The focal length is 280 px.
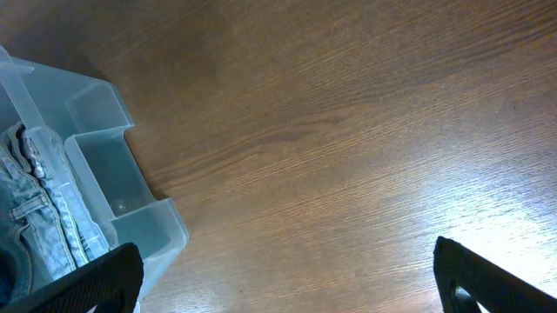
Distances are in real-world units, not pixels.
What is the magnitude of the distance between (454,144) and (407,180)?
0.194ft

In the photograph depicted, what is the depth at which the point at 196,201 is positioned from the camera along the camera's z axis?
363 millimetres

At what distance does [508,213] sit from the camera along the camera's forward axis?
11.49 inches

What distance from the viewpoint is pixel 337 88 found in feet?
1.006

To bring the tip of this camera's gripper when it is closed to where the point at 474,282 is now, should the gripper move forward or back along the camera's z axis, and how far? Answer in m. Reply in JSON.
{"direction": "back", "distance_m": 0.027}

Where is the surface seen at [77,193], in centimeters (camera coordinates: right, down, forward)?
(-17.0, 3.3, 24.0)

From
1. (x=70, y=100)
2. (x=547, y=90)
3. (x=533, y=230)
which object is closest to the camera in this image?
(x=547, y=90)

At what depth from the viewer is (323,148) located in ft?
1.048

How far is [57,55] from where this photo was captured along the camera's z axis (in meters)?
0.371

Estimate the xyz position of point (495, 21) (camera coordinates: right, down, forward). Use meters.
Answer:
(0.210, -0.129, 0.268)

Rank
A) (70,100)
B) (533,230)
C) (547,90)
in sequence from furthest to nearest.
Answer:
(70,100)
(533,230)
(547,90)

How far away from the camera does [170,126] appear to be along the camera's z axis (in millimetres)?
353

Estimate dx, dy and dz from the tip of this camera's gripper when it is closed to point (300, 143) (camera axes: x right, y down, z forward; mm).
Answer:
(28, -49, 229)

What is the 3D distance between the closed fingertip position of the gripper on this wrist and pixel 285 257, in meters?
0.272

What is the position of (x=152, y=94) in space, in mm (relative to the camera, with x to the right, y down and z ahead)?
(-154, -76, 352)

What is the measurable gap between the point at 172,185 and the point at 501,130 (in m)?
0.376

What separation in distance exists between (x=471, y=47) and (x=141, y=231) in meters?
0.394

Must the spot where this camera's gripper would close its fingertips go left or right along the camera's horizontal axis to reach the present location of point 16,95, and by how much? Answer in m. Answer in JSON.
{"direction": "left", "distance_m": 0.209}

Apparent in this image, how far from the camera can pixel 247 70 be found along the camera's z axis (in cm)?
32.3

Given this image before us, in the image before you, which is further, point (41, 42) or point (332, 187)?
point (41, 42)

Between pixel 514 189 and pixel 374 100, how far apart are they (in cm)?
16.9

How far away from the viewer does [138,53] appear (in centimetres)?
34.7

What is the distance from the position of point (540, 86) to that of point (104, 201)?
0.427m

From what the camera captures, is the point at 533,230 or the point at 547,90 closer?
the point at 547,90

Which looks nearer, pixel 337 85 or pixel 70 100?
pixel 337 85

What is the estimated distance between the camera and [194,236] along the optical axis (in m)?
0.372

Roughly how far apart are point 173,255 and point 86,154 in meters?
0.158
